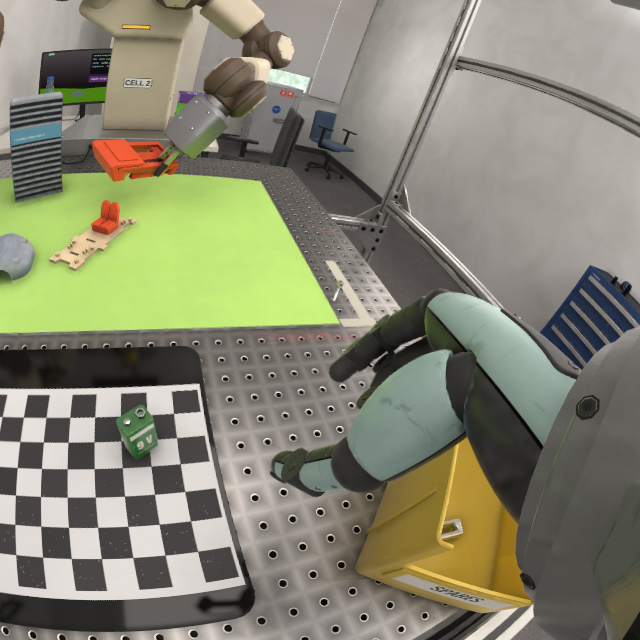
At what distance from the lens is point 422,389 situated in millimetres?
74

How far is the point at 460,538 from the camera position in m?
0.252

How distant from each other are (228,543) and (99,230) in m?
0.459

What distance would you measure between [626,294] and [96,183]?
91.57 inches

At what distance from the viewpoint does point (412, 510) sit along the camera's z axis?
190 millimetres

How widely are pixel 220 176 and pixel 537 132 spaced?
256.9 cm

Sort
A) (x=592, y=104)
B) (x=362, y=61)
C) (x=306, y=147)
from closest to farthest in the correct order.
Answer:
1. (x=592, y=104)
2. (x=362, y=61)
3. (x=306, y=147)

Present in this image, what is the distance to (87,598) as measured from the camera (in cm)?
13.1

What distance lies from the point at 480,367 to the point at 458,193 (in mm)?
3239

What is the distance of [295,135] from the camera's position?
1.714m

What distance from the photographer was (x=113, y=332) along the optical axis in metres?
0.317

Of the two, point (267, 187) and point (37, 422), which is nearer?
point (37, 422)

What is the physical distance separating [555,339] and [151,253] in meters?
2.037

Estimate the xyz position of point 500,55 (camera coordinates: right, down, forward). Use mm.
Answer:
(1655, -2426, 2038)

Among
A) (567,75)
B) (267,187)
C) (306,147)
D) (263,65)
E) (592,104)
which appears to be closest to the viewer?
(592,104)

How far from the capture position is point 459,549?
0.797 ft

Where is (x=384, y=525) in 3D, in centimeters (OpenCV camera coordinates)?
(5.0, 15.8, 21.9)

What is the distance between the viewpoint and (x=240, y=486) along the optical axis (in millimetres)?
248

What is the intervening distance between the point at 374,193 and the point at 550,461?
14.191 ft

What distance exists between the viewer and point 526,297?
223.7cm

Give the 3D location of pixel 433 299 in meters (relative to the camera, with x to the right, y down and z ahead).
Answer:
(0.040, -0.007, 0.112)

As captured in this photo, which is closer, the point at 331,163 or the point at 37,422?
the point at 37,422
